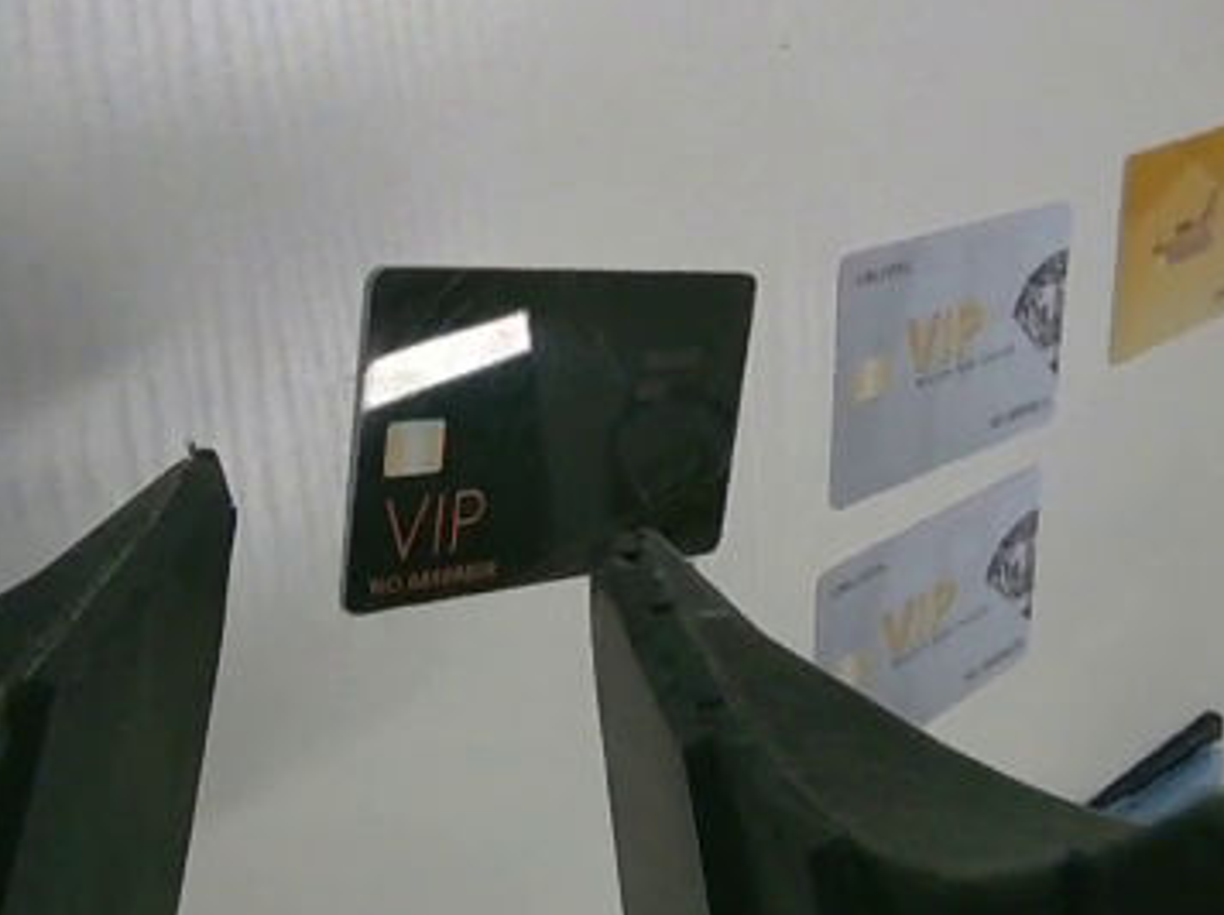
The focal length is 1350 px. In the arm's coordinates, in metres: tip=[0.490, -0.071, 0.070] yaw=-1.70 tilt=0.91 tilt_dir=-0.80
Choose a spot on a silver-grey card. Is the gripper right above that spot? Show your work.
Silver-grey card: at (951, 320)
Where the gripper would land: (221, 472)
Gap right in the picture ≈ 0.175 m
Gap up in the picture ≈ 0.004 m
Picture right, in the arm's axes = (cos(yaw), sin(yaw)) = (cos(-1.70), sin(-1.70)) = (-0.129, -0.992)
Picture up, in the arm's axes = (-sin(yaw), cos(yaw)) = (0.992, -0.129)
Move = gap right · picture right + gap up · picture up = 0.175 · (-0.129, -0.992) + 0.004 · (0.992, -0.129) = (-0.019, -0.174) m
New position = tip + move = (0.490, -0.071) + (-0.019, -0.174) = (0.471, -0.245) m
Length of the move = √((-0.019)² + (-0.174)²) = 0.175 m
Lined up (within 0.02 m)? 0.175 ≥ 0.02, so no
